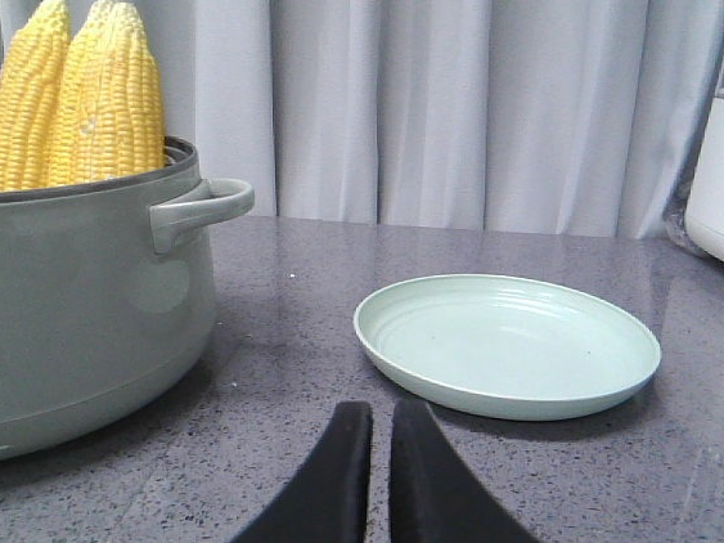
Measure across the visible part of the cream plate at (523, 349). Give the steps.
Actual size ≈ 18.5 cm
Opposite edges: (355, 327), (655, 367)
Size in the image = √((655 − 355)² + (367 − 327)²) = 303 px
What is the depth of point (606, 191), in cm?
74.0
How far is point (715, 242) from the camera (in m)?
0.62
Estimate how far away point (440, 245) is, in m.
0.69
